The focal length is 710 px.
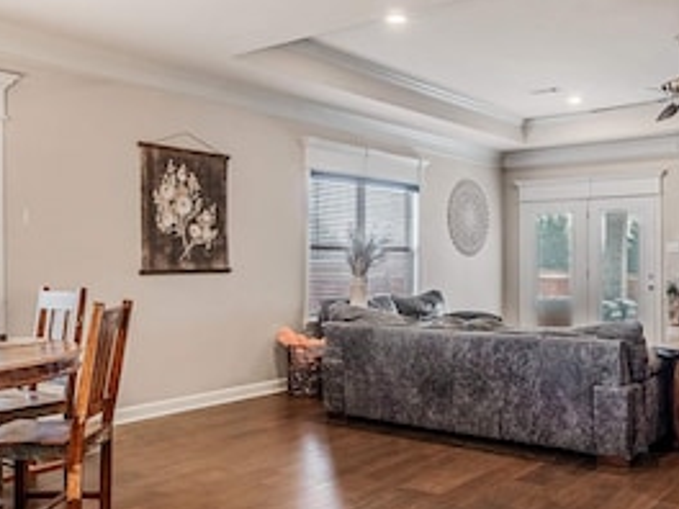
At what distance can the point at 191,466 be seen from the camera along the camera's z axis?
4138 mm

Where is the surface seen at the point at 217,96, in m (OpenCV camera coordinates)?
(-0.96, -1.28, 6.14)

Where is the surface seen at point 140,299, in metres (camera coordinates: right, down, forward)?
(-1.46, 0.36, 5.58)

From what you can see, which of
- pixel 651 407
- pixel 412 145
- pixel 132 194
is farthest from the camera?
pixel 412 145

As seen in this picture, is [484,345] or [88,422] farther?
[484,345]

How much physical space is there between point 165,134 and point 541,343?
3395 millimetres

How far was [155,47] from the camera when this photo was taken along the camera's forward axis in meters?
5.34

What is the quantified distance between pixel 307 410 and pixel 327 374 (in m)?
0.60

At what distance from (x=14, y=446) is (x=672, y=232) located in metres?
7.17

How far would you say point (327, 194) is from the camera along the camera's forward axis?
7.08m

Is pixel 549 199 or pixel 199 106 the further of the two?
pixel 549 199

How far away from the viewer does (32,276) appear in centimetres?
502

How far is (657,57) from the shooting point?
573 cm

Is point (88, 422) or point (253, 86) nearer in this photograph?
point (88, 422)

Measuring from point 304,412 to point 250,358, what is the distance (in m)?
0.94

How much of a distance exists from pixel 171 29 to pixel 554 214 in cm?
564

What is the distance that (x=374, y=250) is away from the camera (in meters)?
7.27

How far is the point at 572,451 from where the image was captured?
159 inches

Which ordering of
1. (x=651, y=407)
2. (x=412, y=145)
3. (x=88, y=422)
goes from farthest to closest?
(x=412, y=145) > (x=651, y=407) > (x=88, y=422)

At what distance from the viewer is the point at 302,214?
6.76m

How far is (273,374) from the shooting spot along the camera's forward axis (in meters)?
6.49

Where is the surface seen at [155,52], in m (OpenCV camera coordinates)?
(-1.29, -1.44, 5.47)

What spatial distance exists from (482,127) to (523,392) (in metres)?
4.56
